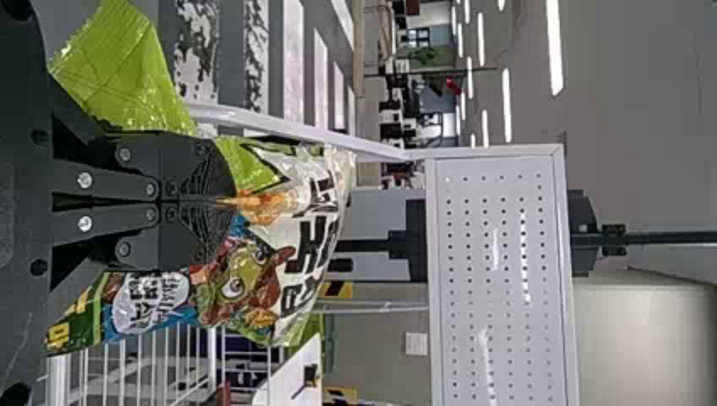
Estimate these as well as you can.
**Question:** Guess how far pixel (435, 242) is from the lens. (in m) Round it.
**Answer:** Maybe 0.54 meters.

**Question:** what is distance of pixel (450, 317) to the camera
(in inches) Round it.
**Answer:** Depth: 21 inches.

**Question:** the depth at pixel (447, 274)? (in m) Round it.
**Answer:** 0.53 meters or so.

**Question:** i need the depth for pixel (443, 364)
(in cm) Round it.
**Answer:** Approximately 53 centimeters.

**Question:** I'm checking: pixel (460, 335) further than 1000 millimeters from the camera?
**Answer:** no

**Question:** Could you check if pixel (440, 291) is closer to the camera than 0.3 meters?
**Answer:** no

